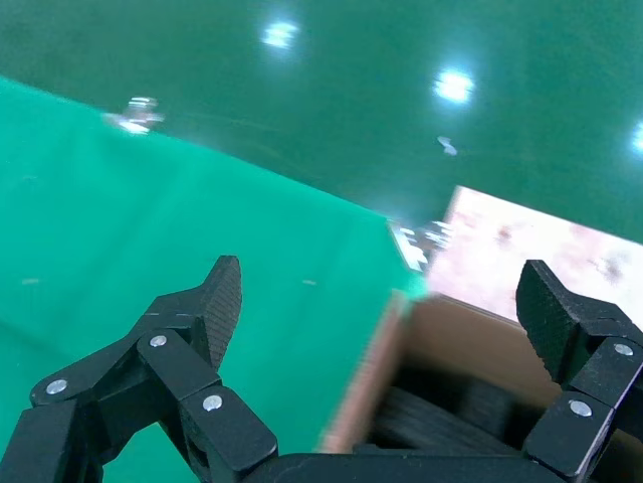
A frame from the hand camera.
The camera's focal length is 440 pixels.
The distance between the lens and point [542, 195] is 532 mm.
The distance from the camera to point [624, 51] is 583 mm.
In camera coordinates, point [547, 135] has a depth of 562 mm.
Point [462, 98] has a depth from the camera of 609 mm.
